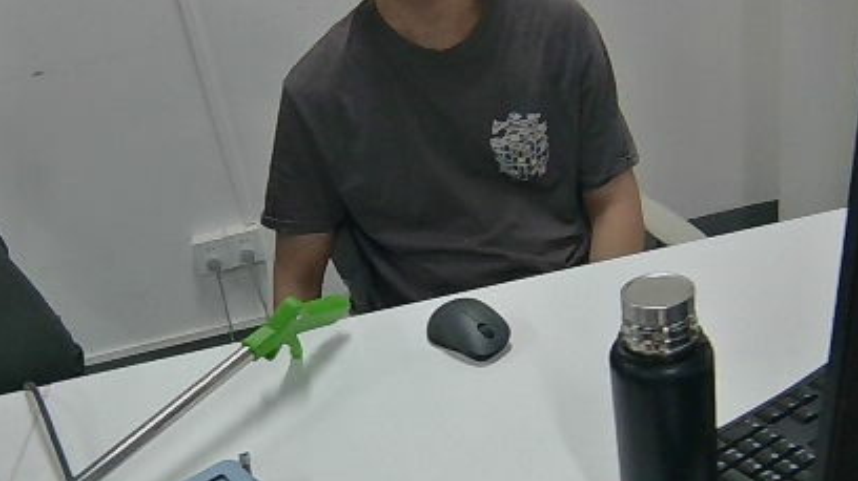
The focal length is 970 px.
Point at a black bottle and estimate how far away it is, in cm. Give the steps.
Pixel: (661, 353)
Edges: (616, 421), (713, 418)
Size in the image = √((713 - 616)² + (421 - 418)²) = 97 px
Physical size ≈ 6.5 cm
Depth = focal length × physical size / size in the image = 970 × 6.5 / 97 = 65.0 cm
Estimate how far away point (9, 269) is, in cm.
145.4
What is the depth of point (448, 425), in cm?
93.8
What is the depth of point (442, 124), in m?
1.319
